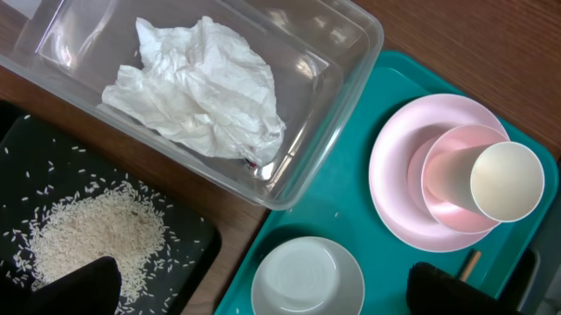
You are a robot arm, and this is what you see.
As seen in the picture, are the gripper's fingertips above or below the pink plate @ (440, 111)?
below
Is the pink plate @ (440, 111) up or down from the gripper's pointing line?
down
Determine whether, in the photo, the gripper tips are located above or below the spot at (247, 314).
above
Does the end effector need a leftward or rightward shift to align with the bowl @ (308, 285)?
right
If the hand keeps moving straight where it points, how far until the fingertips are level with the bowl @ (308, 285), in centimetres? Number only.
19.0
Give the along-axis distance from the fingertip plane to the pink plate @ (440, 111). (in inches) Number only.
11.2
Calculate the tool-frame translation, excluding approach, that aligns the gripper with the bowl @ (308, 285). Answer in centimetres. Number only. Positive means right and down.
[5.2, 21.3]
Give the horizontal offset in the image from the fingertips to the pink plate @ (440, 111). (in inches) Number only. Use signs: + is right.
8.4
